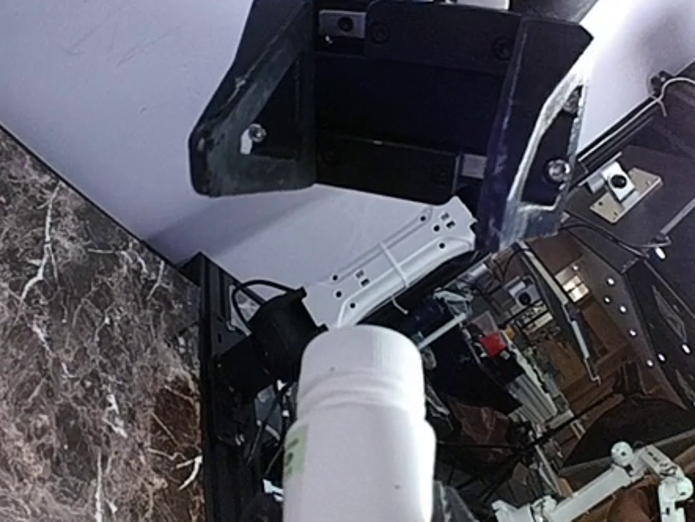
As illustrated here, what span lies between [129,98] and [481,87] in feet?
1.84

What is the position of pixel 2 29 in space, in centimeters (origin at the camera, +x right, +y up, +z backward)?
(-41.0, 26.8, -50.6)

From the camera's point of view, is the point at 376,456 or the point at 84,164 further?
the point at 84,164

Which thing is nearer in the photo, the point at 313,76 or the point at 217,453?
the point at 313,76

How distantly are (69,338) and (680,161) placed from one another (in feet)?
2.88

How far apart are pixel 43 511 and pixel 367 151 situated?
13.39 inches

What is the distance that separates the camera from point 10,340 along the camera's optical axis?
384 millimetres

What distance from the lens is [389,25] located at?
0.518 feet

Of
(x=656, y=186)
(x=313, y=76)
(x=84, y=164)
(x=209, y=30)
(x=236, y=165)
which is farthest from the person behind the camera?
(x=656, y=186)

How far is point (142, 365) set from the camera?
51.4 cm

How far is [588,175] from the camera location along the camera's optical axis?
0.81 m

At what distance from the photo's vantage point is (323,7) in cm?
17.0

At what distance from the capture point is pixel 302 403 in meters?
0.10

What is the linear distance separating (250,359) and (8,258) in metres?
0.28

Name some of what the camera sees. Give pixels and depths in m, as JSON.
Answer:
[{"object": "bottle", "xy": [357, 461], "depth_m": 0.086}]

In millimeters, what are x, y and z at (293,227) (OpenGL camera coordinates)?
(-80, 50, -791)

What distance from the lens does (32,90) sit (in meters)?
0.56

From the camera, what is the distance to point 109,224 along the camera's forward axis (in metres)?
0.61
